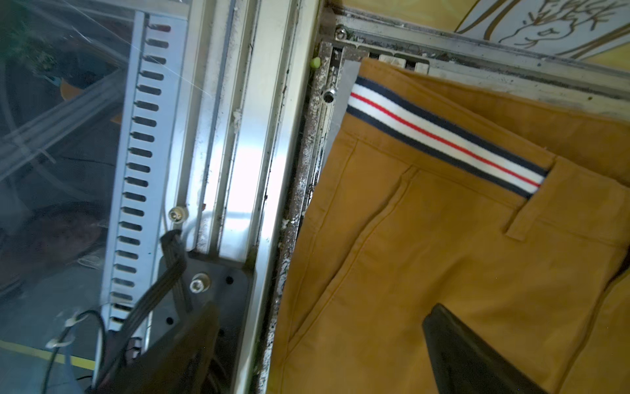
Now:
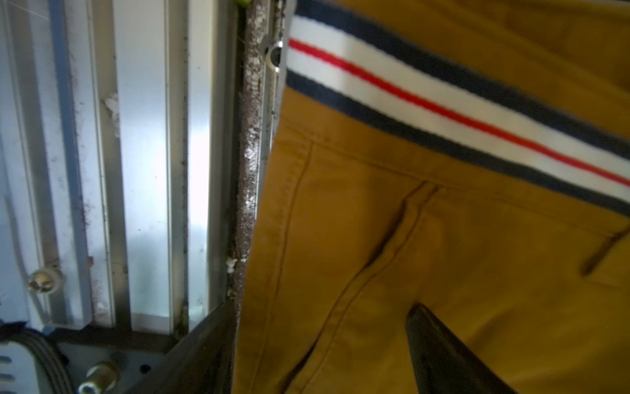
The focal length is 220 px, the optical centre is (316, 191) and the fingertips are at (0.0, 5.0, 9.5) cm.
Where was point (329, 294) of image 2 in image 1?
[355, 228]
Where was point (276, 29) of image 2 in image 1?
[329, 81]
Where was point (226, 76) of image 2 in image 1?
[300, 106]
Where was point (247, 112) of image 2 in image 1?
[308, 127]
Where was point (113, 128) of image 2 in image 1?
[233, 128]
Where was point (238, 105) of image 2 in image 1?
[303, 122]
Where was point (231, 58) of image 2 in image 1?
[303, 96]
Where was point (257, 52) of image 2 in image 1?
[318, 93]
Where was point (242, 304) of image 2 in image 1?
[297, 239]
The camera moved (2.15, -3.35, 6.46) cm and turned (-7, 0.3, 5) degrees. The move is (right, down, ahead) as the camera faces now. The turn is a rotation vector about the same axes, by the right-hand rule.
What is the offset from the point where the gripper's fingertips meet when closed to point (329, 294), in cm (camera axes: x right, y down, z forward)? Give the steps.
Match in image 1: (355, 228)
Lens distortion: small
Corrected for the turn = (355, 228) rotated by (7, -0.3, -5) degrees = (355, 197)
Parallax in y = 197 - 294 = -97 px
Pixels from centre = 197 - 191 = 6 px
Depth = (focal length * move down - pixels from centre * move ahead) / parallax = (220 * (-3.35) - 6 * 6.46) / (-97) = (-737 - 38.76) / (-97) = -775.76 / (-97) = 8.0 cm
Right of the camera: about 0.5 cm
Down from the camera: about 3.5 cm
Offset = (right, down, depth) - fingertips = (0.5, 3.5, 8.0) - (0.0, 5.0, 9.5) = (0.5, -1.5, -1.5) cm
Between the fingers? no
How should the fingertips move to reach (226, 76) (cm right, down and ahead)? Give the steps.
Match in image 1: (300, 106)
Lens distortion: small
Corrected for the turn = (300, 106) rotated by (7, -0.3, -5) degrees = (289, 75)
Parallax in x = 289 - 226 = 63 px
Pixels from centre = 289 - 316 = -27 px
Depth = (focal length * move right - pixels from centre * move ahead) / parallax = (220 * 2.15 - (-27) * 6.46) / 63 = (473 - (-174.42)) / 63 = 647.42 / 63 = 10.3 cm
Right of the camera: about -4.2 cm
Down from the camera: about -5.0 cm
Offset = (right, down, depth) - fingertips = (-4.2, -5.0, 10.3) - (0.0, 5.0, 9.5) = (-4.2, -10.0, 0.8) cm
Between the fingers? no
